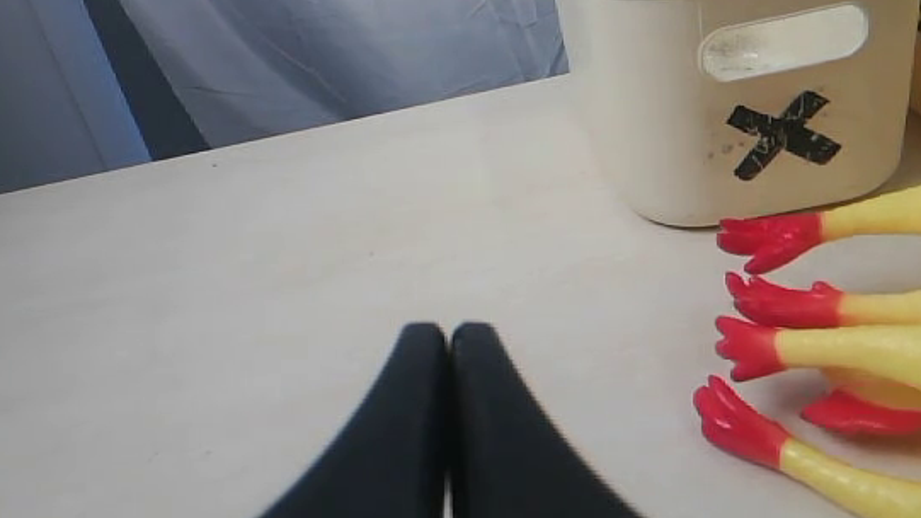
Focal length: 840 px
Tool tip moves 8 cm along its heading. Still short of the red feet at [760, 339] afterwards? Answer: yes
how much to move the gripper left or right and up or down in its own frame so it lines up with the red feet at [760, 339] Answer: It's 11.6 cm to the right and 10.1 cm down.
